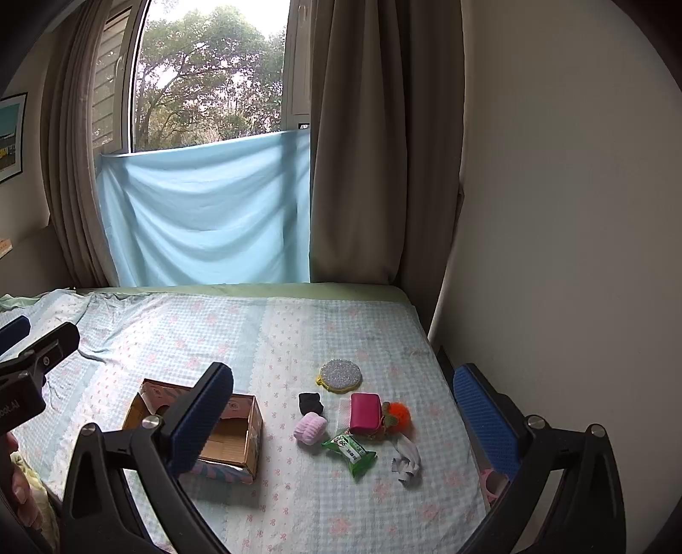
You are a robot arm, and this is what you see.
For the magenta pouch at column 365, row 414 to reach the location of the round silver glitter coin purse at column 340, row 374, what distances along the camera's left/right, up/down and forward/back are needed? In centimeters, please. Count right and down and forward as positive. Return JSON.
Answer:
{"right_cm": -6, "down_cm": -5, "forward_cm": 13}
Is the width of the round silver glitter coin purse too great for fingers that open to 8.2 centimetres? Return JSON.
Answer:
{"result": true}
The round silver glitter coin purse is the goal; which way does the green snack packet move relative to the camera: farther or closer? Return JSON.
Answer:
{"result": "farther"}
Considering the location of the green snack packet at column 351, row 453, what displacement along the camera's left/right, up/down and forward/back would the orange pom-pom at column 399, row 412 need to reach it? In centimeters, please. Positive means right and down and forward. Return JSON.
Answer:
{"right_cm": -11, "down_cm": 6, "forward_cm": -7}
